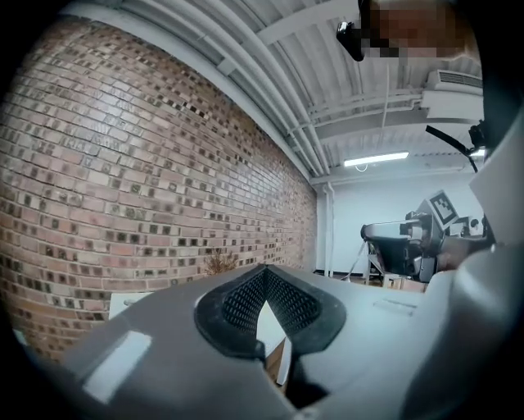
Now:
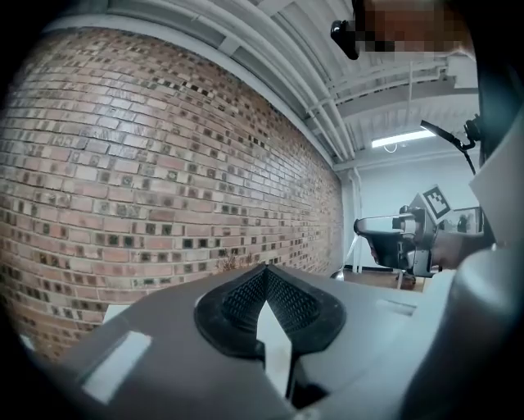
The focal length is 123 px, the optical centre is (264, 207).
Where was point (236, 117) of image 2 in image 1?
[226, 138]
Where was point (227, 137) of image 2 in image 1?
[217, 156]
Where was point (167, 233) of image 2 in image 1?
[166, 233]
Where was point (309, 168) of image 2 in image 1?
[286, 182]
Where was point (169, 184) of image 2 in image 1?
[170, 194]
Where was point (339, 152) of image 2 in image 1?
[315, 167]
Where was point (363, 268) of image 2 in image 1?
[334, 273]
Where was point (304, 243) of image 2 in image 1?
[278, 247]
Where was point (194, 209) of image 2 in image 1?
[188, 215]
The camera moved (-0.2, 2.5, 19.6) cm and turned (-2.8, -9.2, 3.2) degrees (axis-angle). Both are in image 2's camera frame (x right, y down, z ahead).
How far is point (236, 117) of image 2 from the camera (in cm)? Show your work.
Same point in image 1: (226, 138)
Lens distortion: too large to triangulate
Depth ≈ 74.9 cm
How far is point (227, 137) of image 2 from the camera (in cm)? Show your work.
Same point in image 1: (217, 156)
Lens distortion: too large to triangulate
Depth ≈ 69.6 cm
